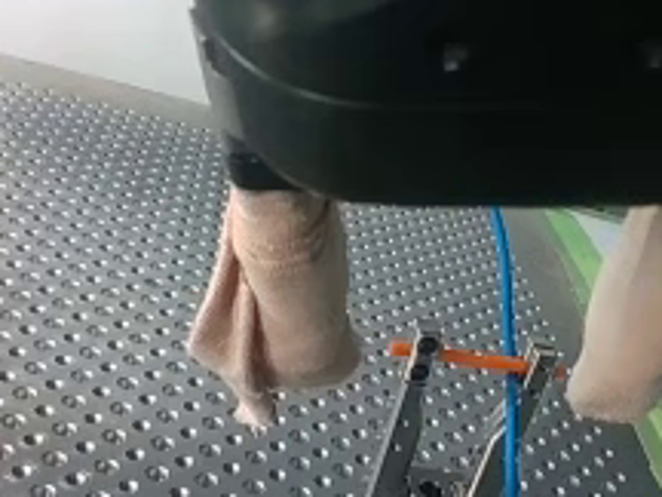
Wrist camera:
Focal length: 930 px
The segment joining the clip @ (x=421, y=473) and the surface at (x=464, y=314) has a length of 38.1cm.
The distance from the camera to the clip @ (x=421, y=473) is 21.6cm.
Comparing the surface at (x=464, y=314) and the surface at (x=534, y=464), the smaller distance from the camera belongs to the surface at (x=534, y=464).
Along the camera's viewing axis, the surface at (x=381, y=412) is 46.7cm out.
